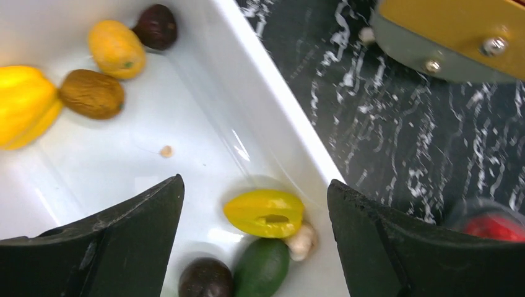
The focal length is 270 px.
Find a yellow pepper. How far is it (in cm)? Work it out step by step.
Location: (31, 105)
Edges: (31, 67), (31, 142)
Size in the image = 142 - 67 = 75 px
Real size ≈ 8.2 cm
Depth = focal length * real size / size in the image = 270 * 8.2 / 75 = 29.5 cm
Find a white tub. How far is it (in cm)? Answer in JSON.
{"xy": [212, 106], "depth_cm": 35.0}
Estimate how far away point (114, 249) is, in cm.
7.9
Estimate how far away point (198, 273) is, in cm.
30.1
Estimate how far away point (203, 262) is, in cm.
31.3
